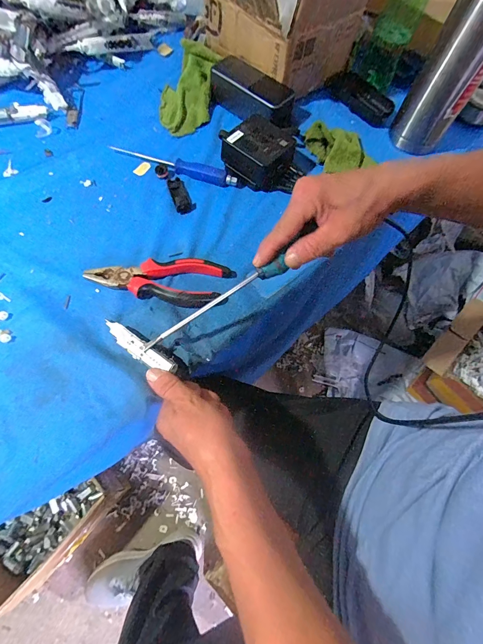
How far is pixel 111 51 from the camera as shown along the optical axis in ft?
1.717

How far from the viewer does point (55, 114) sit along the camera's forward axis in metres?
0.481

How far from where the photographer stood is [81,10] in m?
0.491

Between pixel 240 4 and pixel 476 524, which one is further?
pixel 240 4

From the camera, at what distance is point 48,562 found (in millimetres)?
644

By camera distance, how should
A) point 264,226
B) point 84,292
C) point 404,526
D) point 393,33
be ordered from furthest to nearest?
point 393,33, point 264,226, point 84,292, point 404,526

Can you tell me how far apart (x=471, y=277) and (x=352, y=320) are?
33.7cm

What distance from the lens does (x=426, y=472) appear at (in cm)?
31.7

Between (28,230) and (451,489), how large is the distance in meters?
0.548

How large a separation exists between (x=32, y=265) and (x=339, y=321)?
85.7cm

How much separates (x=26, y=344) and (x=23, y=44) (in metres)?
0.428

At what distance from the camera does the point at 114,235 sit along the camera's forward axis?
1.362 feet

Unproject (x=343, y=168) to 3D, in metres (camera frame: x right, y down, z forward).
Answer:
(0.151, -0.228, 0.475)

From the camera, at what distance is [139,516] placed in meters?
0.834

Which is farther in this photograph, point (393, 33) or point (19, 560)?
point (19, 560)

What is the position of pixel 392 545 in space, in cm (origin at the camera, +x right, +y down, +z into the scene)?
(14.3, 21.2, 30.4)

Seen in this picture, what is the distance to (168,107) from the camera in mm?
504

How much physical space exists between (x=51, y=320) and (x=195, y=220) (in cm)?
21.3

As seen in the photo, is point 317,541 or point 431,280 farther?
point 431,280

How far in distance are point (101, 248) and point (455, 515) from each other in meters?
0.465

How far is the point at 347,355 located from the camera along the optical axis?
1008 millimetres

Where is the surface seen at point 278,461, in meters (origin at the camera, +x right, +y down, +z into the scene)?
(0.051, 0.191, 0.440)

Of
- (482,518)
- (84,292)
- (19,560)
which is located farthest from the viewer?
(19,560)
